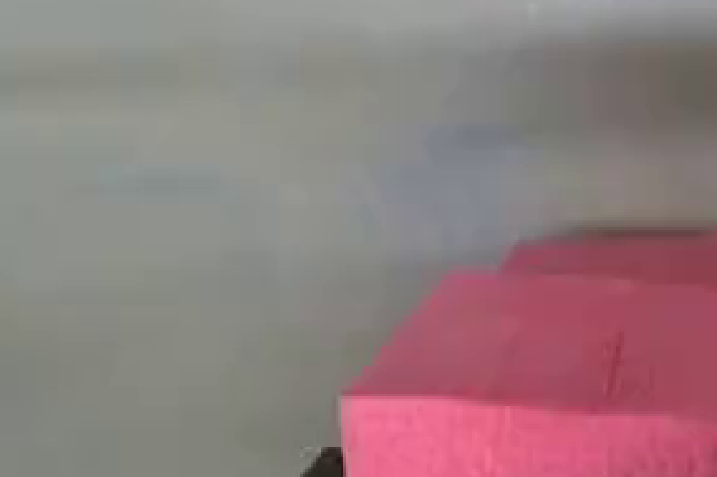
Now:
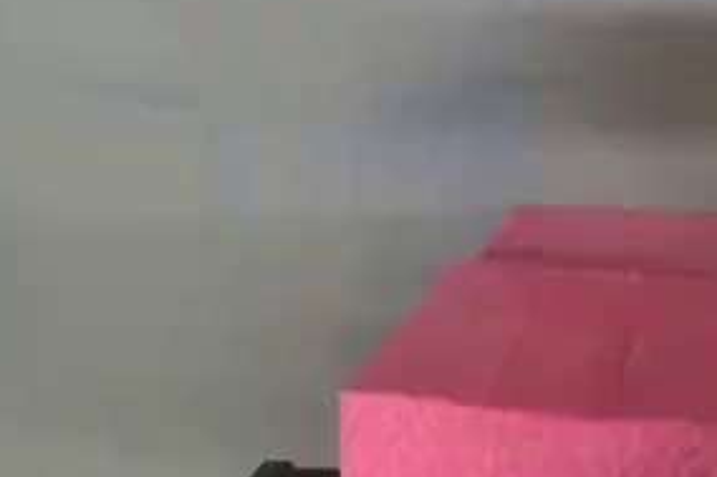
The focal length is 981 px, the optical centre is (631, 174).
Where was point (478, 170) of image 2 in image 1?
[483, 202]
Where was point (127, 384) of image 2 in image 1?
[184, 427]
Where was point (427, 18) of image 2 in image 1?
[425, 70]
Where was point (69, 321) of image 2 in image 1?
[127, 374]
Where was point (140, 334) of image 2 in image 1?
[192, 379]
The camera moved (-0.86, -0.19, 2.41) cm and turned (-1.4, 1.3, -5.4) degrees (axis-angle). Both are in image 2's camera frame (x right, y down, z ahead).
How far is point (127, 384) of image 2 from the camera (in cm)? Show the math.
In image 1: (184, 427)
Lens distortion: small
Without the rotation = (184, 427) rotated by (1.4, -1.3, 5.4) degrees = (138, 360)
Shift in y = 360 - 384 = -24 px
Pixels from centre = 360 - 174 = 186 px
Depth = (focal length * move down - pixels from centre * move ahead) / shift = (981 * (-0.19) - 186 * 2.41) / (-24) = (-186.39 - 448.26) / (-24) = -634.65 / (-24) = 26.4 cm
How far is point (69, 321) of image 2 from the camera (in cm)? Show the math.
In image 1: (127, 374)
Lens distortion: small
Without the rotation = (127, 374) rotated by (1.4, -1.3, 5.4) degrees = (85, 302)
Shift in y = 302 - 321 = -19 px
Pixels from centre = 302 - 174 = 128 px
Depth = (focal length * move down - pixels from centre * move ahead) / shift = (981 * (-0.19) - 128 * 2.41) / (-19) = (-186.39 - 308.48) / (-19) = -494.87 / (-19) = 26.0 cm
